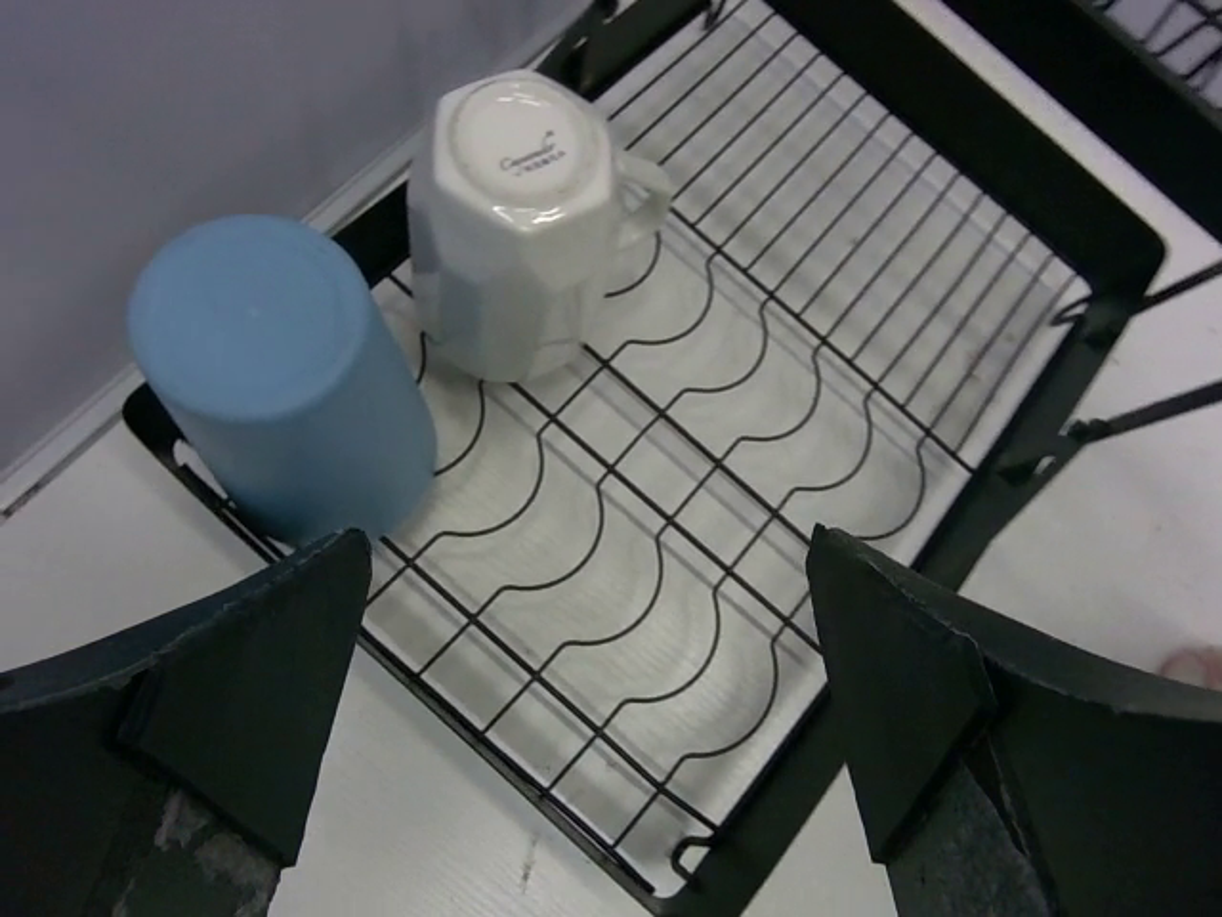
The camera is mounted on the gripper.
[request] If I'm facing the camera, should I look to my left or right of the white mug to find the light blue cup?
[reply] right
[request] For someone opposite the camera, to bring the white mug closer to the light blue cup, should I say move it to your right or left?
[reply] right
